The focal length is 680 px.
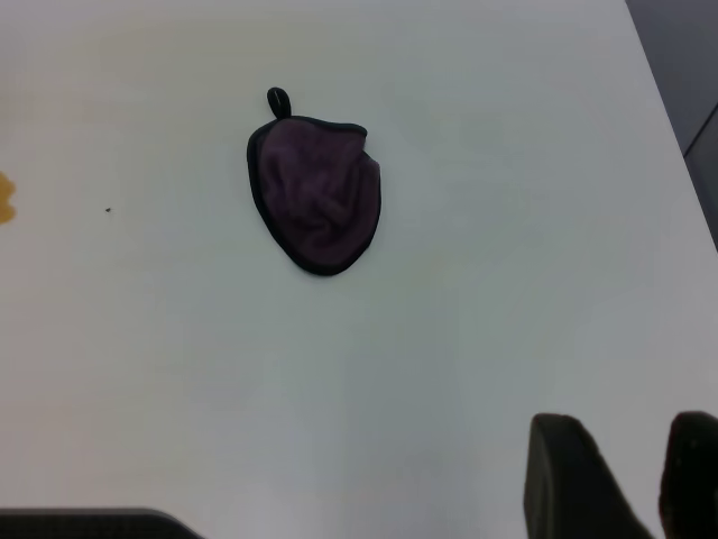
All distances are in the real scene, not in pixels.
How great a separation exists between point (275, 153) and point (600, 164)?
300mm

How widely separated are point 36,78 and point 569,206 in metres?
0.509

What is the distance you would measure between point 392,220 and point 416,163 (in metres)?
0.069

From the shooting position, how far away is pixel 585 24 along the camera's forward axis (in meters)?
0.737

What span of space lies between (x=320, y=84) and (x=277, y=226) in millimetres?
175

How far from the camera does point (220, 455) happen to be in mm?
481

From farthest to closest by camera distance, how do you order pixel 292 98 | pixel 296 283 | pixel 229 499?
1. pixel 292 98
2. pixel 296 283
3. pixel 229 499

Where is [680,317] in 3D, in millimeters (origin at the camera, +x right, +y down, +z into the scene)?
(265, 34, 558)

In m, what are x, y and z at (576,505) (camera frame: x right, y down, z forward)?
(0.029, 0.030, 0.091)

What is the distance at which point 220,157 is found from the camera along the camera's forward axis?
61.5 cm

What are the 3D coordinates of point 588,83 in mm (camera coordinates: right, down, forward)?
(236, -192, 690)

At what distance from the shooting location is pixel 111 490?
0.467 m

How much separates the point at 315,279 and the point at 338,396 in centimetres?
10.3

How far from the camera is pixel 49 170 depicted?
0.598m

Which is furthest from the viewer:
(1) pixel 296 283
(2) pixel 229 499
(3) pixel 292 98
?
(3) pixel 292 98

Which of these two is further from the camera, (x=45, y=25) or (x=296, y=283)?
(x=45, y=25)

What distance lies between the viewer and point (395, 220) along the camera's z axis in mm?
591

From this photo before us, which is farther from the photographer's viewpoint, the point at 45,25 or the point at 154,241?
the point at 45,25

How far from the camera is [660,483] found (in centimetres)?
48.7

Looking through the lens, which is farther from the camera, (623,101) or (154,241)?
(623,101)

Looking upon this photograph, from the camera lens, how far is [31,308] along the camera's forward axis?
1.746 feet

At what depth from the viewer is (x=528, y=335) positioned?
542mm

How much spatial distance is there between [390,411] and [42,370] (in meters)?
0.259
